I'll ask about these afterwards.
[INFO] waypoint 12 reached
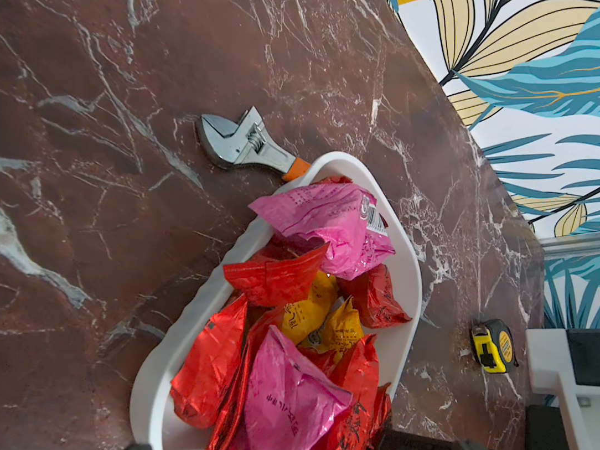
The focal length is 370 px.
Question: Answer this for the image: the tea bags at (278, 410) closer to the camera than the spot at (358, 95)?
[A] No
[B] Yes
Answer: B

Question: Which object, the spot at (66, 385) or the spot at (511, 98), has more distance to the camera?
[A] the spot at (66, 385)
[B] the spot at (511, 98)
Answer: B

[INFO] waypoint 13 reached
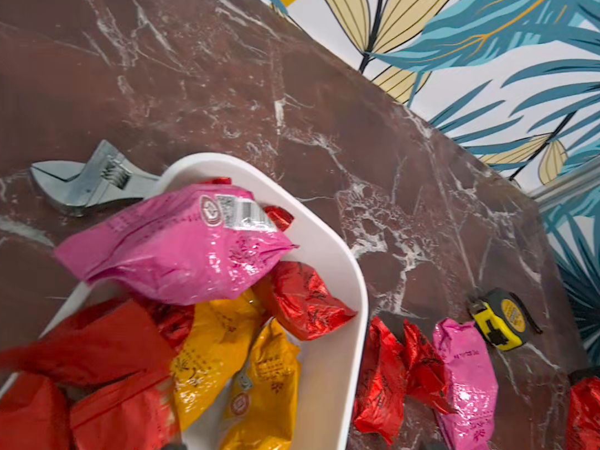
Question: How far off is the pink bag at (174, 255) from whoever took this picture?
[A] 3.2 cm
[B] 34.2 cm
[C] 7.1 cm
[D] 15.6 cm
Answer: D

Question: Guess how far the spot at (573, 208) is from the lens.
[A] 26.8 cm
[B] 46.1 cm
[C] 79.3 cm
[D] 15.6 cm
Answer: C

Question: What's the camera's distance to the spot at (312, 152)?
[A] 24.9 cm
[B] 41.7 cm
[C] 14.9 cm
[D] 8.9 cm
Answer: B

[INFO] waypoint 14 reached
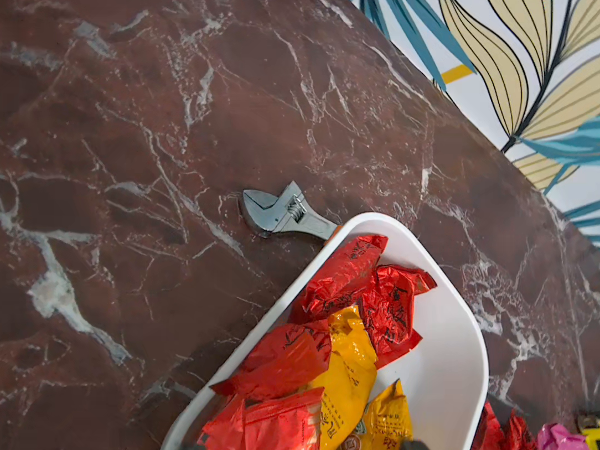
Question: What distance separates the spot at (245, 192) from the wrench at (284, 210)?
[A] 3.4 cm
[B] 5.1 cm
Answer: A

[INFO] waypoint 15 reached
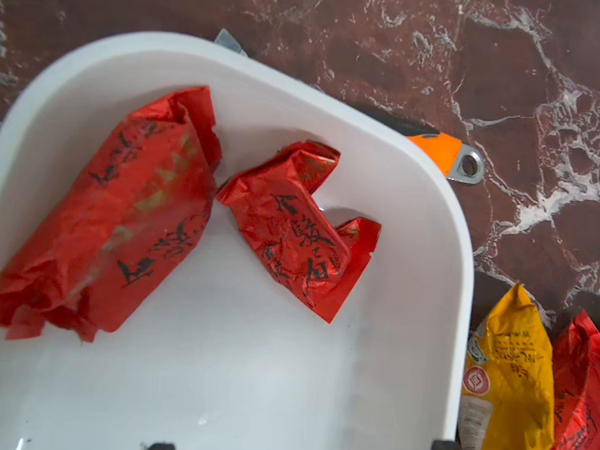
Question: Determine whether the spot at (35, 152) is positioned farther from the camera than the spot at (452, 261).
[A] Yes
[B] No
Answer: B

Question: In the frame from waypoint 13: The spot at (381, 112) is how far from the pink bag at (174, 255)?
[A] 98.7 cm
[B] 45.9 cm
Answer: B

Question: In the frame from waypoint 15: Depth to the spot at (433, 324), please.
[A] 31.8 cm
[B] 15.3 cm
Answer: B

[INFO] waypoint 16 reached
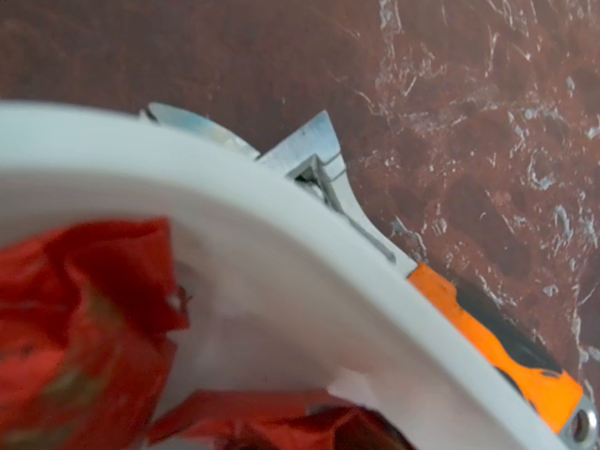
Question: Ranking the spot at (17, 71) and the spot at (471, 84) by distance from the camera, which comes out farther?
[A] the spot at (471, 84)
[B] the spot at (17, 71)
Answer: A

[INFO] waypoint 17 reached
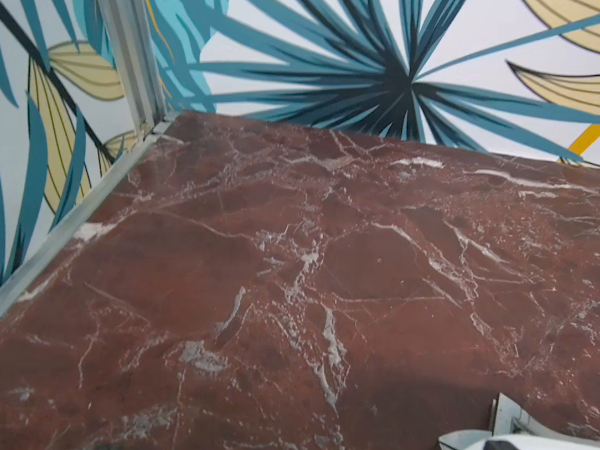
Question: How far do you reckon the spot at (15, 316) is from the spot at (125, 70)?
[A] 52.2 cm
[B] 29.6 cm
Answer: B

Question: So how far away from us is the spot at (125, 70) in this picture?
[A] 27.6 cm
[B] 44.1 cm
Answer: B

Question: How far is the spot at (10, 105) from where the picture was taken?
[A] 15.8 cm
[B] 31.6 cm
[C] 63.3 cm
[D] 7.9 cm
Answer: B

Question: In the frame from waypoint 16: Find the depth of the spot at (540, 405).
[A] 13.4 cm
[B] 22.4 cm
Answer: A

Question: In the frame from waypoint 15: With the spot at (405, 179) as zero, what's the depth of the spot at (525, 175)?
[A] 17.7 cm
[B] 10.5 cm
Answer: B

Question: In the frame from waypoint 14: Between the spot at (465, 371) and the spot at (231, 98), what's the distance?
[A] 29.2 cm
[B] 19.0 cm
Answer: A

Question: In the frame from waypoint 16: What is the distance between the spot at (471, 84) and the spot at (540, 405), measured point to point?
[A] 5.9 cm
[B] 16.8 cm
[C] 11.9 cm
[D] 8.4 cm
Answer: C

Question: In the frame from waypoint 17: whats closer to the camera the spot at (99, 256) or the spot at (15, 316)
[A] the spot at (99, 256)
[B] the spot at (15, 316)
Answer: B

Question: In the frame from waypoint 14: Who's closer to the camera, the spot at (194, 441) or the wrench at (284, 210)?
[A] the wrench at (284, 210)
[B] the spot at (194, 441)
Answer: B

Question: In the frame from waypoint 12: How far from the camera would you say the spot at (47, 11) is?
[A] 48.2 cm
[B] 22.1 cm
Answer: B

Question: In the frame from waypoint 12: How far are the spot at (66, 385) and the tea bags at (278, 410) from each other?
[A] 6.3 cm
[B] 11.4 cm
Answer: B

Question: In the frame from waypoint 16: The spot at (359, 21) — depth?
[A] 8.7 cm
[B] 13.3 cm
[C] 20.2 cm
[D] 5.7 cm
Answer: B

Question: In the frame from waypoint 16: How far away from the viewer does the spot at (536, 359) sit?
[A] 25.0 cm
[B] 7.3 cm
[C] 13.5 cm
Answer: C

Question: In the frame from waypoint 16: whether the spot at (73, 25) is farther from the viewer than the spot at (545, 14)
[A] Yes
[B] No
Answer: B

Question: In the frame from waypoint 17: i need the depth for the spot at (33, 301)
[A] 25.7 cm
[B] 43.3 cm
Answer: A

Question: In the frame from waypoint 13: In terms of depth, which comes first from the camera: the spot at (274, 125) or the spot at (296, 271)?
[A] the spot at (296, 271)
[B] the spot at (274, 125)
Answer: A

